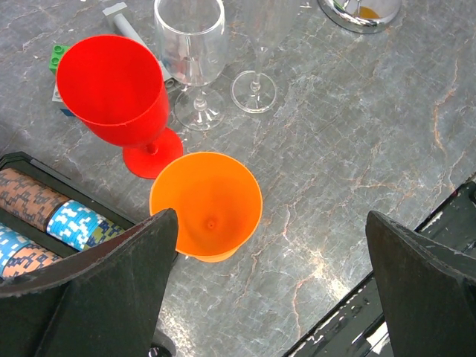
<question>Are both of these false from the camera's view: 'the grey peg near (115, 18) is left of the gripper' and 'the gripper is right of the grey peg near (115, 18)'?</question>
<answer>no</answer>
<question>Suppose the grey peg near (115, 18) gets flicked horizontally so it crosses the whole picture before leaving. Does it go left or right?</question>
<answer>right</answer>
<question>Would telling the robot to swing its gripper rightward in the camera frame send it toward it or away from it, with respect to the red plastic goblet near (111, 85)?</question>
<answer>away from it</answer>
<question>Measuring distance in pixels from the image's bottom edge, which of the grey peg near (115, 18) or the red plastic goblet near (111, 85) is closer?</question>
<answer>the red plastic goblet</answer>
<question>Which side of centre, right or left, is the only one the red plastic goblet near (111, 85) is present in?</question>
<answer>left</answer>
